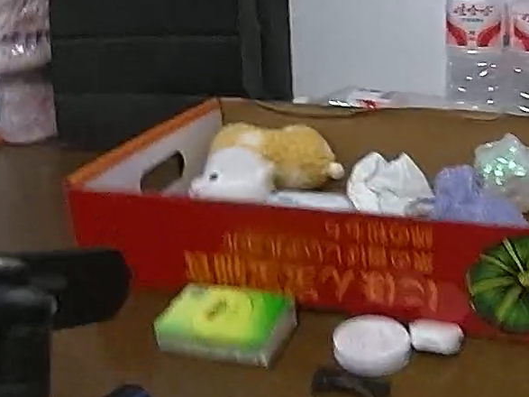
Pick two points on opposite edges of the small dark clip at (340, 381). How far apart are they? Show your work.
True span ≈ 3.9 cm
Endpoints: (311, 379), (390, 386)
Span in pixels = √((390 − 311)² + (386 − 379)²) = 79 px
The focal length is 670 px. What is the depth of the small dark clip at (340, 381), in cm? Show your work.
Depth = focal length × true span ÷ span in pixels = 670 × 3.9 ÷ 79 = 33.1 cm
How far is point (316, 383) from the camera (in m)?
0.329
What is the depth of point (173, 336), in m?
0.348
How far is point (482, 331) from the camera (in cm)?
36.1
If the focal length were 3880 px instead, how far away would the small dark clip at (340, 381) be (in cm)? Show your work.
Depth = focal length × true span ÷ span in pixels = 3880 × 3.9 ÷ 79 = 191.5 cm
